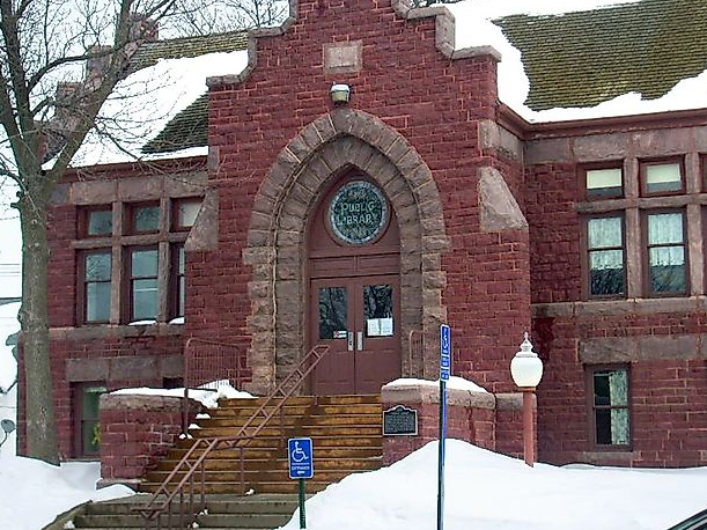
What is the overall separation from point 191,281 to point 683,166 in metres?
8.41

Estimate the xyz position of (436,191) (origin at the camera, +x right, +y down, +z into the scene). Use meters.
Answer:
(1.31, -1.15, 21.50)

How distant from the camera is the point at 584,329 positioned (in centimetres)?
2246

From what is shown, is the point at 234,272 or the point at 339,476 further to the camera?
the point at 234,272

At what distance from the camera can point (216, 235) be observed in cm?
2309

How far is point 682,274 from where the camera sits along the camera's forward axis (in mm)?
22202

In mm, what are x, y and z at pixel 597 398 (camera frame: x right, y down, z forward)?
(4027, 2206, 22512)

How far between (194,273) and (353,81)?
420 cm

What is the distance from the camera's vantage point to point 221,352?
22823 mm

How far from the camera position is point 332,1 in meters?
22.7

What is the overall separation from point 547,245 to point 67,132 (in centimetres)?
824

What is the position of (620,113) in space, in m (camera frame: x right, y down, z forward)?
(4.40, -2.49, 22.40)

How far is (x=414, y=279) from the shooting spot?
71.1ft

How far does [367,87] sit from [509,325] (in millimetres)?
4594

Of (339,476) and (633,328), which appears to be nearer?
(339,476)

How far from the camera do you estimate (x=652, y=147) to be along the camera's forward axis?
22.2m

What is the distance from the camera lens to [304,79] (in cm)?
2264

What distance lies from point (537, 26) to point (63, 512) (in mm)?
13295

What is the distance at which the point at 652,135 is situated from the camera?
2226 centimetres

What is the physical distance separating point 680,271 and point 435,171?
4392 mm
